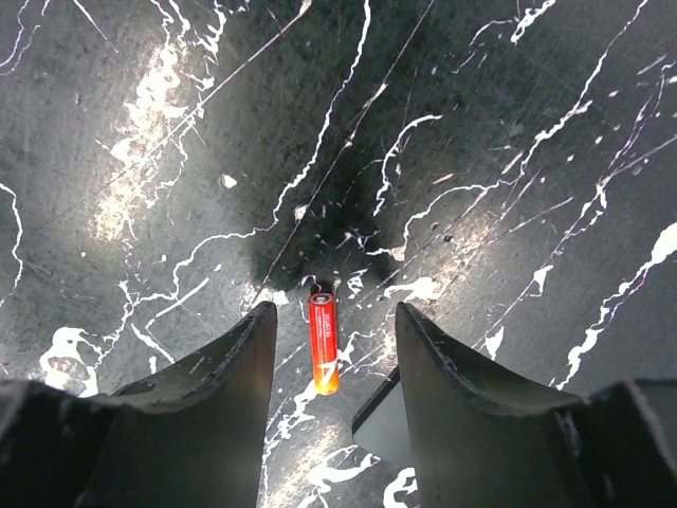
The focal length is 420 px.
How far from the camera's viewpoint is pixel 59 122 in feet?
0.443

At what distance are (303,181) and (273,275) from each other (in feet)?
0.126

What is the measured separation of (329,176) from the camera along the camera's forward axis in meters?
0.144

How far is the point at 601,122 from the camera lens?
139 millimetres

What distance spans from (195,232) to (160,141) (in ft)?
0.109

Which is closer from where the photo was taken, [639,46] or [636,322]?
[639,46]

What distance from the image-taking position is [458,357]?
9.3cm

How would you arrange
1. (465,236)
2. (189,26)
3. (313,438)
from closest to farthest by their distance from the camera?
(189,26) → (465,236) → (313,438)

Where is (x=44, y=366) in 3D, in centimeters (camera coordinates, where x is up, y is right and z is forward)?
(-4.6, -12.7, 17.4)

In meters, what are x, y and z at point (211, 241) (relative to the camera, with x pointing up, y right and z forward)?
(0.006, -0.049, 0.153)

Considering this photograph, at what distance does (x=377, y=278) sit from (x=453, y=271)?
3.0 cm

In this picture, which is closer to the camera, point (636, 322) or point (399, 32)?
point (399, 32)

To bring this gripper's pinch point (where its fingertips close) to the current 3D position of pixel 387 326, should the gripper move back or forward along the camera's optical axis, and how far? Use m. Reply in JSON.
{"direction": "forward", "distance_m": 0.020}

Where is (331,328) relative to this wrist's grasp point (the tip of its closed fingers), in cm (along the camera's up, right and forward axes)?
(-0.8, -0.3, 1.2)

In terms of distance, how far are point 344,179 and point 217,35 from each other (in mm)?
60

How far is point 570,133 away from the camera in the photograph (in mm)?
140

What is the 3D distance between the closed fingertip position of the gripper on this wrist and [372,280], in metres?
0.021

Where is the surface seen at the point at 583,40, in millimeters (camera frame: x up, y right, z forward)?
(68, 76, 129)

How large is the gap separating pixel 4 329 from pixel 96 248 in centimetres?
5.8

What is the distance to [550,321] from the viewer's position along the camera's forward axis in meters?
0.170

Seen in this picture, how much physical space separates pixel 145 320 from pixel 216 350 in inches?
3.36

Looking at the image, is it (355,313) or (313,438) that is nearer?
(355,313)

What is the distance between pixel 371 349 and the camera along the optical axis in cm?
17.4

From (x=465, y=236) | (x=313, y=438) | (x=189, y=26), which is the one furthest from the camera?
(x=313, y=438)

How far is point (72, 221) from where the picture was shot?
0.149 m

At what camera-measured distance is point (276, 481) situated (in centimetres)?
20.5

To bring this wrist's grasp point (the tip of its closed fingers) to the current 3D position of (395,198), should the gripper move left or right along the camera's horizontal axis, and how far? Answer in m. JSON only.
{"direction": "right", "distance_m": 0.020}
